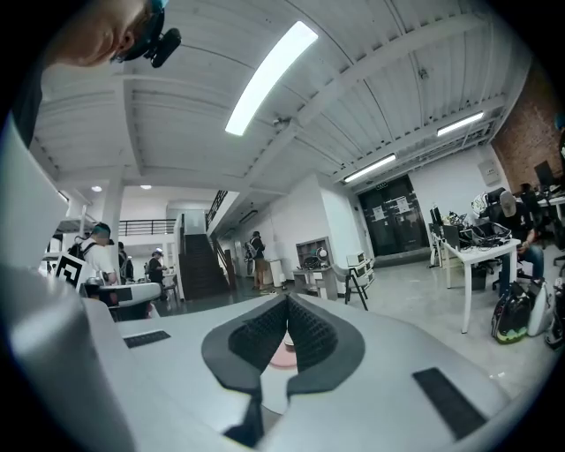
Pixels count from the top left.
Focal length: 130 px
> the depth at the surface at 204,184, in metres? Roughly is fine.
2.59 metres
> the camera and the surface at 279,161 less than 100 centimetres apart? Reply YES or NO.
NO
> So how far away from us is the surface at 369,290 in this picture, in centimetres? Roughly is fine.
273 centimetres
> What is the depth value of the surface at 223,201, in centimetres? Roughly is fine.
447 centimetres
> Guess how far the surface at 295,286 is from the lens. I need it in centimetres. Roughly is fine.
363 centimetres
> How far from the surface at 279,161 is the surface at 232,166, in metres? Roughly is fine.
1.04 metres
